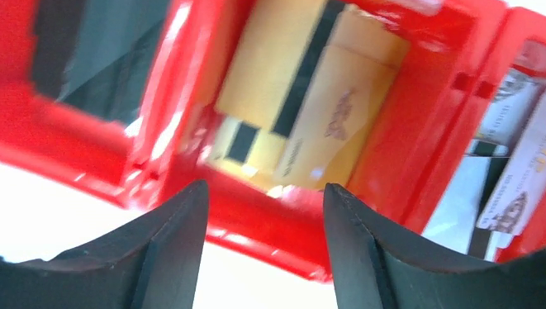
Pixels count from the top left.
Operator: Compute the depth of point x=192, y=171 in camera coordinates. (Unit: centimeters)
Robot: ~22.4 cm.
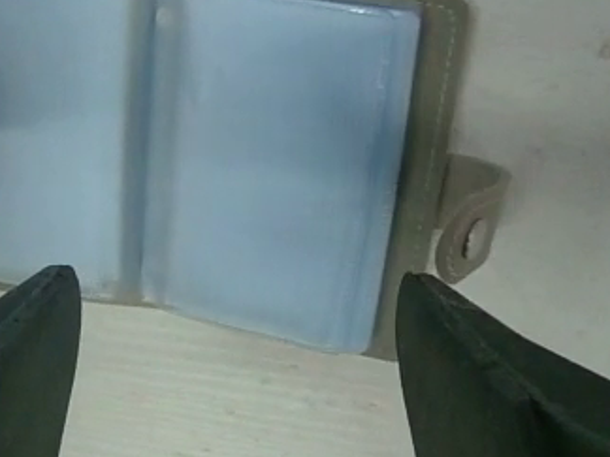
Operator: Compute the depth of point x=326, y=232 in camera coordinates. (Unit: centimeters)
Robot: ~21.7 cm.
